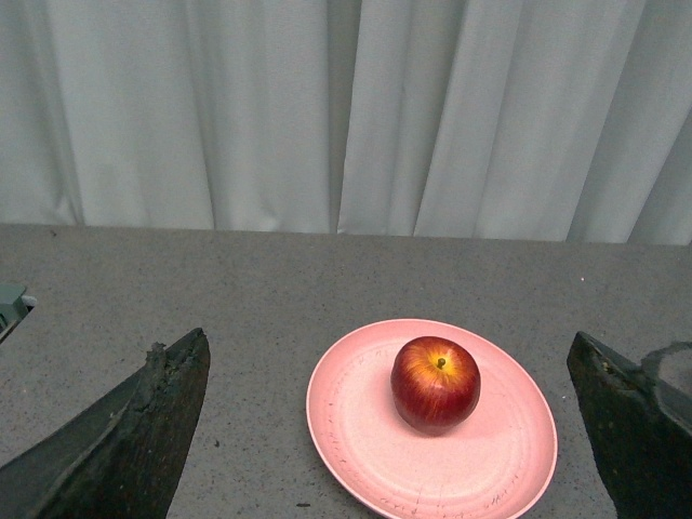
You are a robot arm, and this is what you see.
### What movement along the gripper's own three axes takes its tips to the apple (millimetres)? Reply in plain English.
Along the gripper's own axes, the apple is offset from the fingertips by 65mm right, 198mm down and 182mm forward.

